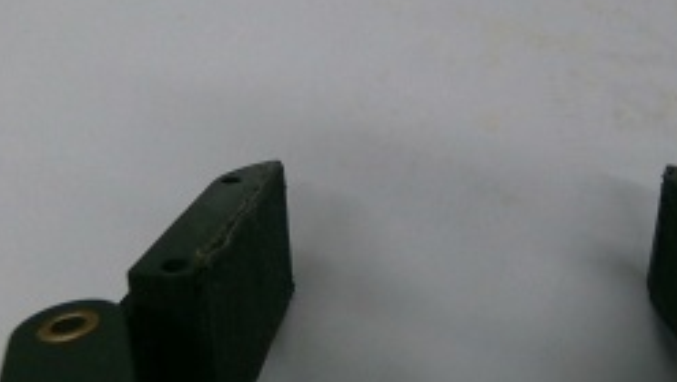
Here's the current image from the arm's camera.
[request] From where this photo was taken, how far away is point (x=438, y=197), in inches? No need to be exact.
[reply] approx. 5 in
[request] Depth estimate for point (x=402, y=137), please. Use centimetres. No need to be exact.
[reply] approx. 12 cm
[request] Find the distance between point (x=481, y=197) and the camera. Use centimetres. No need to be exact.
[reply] approx. 11 cm
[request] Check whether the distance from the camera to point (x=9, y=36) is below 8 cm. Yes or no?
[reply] no
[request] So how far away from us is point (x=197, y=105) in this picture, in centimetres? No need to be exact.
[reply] approx. 13 cm
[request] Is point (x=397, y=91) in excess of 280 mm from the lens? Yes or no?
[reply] no
